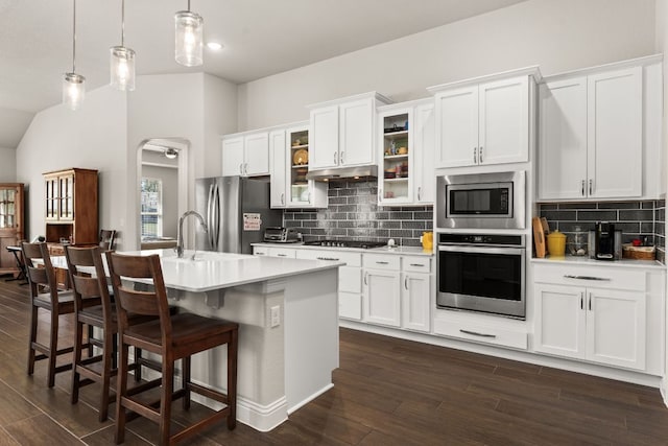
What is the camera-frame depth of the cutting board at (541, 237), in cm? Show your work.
Opposite edges: (540, 216), (541, 258)
Actual size parallel to the image plane ~ 34.7 cm
Size in the image = sqrt((541 - 540)**2 + (258 - 216)**2) = 42 px
Focal length ~ 400 px
Distance = focal length * actual size / size in the image = 400 * 34.7 / 42 = 330.5 cm
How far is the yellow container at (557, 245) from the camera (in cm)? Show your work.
Opposite edges: (556, 230), (556, 257)
Actual size parallel to the image plane ~ 23.6 cm
Size in the image = 257 - 230 = 27 px
Distance = focal length * actual size / size in the image = 400 * 23.6 / 27 = 349.6 cm
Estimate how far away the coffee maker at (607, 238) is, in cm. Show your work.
Opposite edges: (604, 221), (604, 260)
Actual size parallel to the image plane ~ 30.7 cm
Size in the image = 260 - 221 = 39 px
Distance = focal length * actual size / size in the image = 400 * 30.7 / 39 = 314.9 cm
